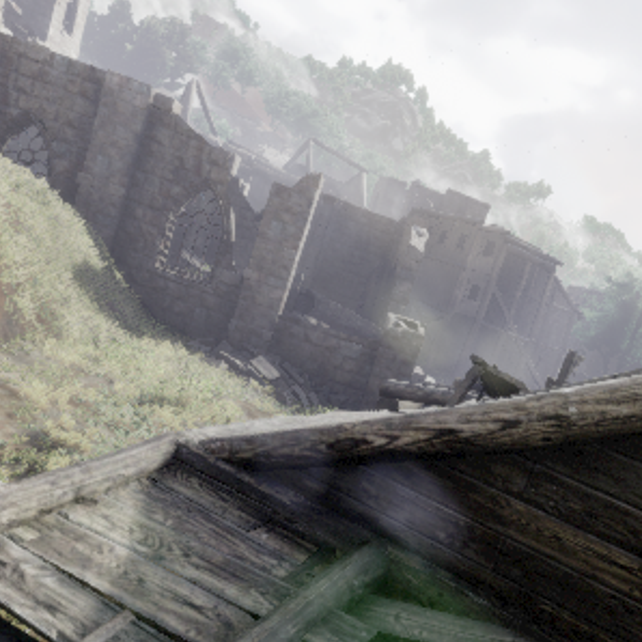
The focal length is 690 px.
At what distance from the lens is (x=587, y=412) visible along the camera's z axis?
4291 millimetres

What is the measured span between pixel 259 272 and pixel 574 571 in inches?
730

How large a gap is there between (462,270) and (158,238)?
945 inches

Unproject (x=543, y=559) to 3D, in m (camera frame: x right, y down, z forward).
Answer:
(1.60, 1.70, 4.61)

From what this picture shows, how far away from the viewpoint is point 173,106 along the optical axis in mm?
22352

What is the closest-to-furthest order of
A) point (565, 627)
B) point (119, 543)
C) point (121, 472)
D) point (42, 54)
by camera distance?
point (565, 627), point (119, 543), point (121, 472), point (42, 54)

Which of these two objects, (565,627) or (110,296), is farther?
(110,296)

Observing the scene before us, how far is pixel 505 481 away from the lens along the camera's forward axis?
188 inches

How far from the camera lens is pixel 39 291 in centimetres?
1644

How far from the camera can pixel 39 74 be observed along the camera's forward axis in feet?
73.6

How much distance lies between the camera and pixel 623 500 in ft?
14.2

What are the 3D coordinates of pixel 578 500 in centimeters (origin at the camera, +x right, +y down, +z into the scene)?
(179, 124, 448)

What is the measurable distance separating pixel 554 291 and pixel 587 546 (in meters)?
46.0

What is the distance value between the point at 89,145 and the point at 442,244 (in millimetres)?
27251

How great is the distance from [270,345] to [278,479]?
17.1 metres

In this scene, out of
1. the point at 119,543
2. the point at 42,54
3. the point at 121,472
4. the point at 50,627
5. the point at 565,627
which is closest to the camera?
the point at 50,627

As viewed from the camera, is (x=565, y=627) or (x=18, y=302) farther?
(x=18, y=302)

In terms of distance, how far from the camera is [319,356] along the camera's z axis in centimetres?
2289

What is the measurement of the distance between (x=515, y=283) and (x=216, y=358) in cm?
3045

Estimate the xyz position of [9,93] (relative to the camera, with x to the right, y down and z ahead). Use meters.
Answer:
(-8.84, -6.43, 22.55)

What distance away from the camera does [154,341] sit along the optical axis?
64.6 feet

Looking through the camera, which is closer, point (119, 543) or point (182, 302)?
point (119, 543)

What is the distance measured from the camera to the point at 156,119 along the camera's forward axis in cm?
2239
